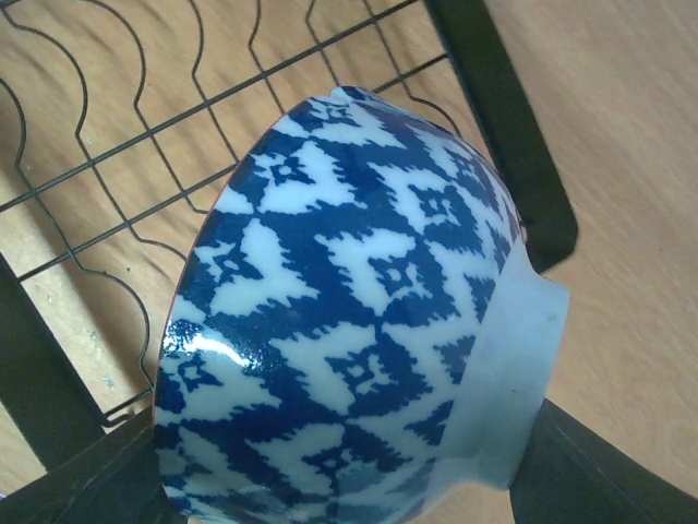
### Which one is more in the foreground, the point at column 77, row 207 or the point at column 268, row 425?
point at column 268, row 425

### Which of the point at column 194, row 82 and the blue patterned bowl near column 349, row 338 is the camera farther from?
point at column 194, row 82

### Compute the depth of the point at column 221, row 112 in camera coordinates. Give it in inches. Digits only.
10.2

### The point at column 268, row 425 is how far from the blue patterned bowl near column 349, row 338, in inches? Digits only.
0.7

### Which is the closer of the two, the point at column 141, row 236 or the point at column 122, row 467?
point at column 122, row 467

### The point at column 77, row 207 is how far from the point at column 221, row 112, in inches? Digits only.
4.1

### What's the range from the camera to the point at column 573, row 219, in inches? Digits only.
8.6

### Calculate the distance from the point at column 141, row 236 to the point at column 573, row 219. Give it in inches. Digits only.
9.7

